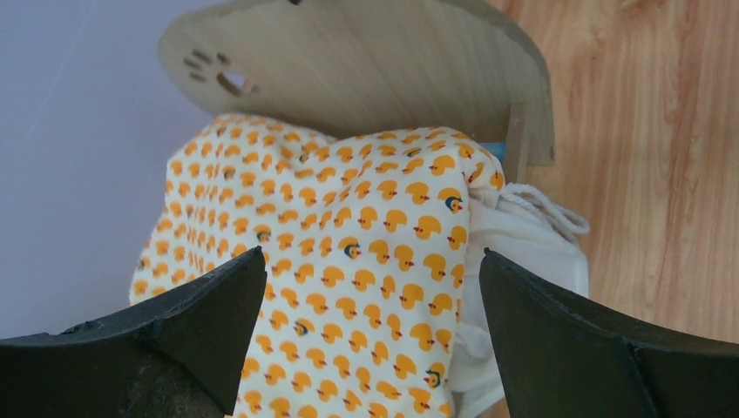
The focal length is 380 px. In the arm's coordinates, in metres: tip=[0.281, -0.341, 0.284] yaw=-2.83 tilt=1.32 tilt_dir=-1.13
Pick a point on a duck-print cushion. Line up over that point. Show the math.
Duck-print cushion: at (347, 205)
Spot straight below the gripper: (446, 296)
Gap right in the picture ≈ -0.064 m
Gap up in the picture ≈ 0.067 m
Picture right, in the arm's axes = (cos(yaw), sin(yaw)) = (cos(-2.83), sin(-2.83)) = (-0.952, -0.307)
Picture up, in the arm's axes = (-sin(yaw), cos(yaw)) = (0.307, -0.952)
Move = gap right × picture right + gap up × picture up = -0.064 × (-0.952, -0.307) + 0.067 × (0.307, -0.952) = (0.081, -0.044) m
Target = tip + move = (0.281, -0.341) + (0.081, -0.044) = (0.362, -0.385) m
Length of the move = √(0.081² + (-0.044)²) = 0.092 m
Already lined up (within 0.02 m)? 0.092 ≥ 0.02, so no
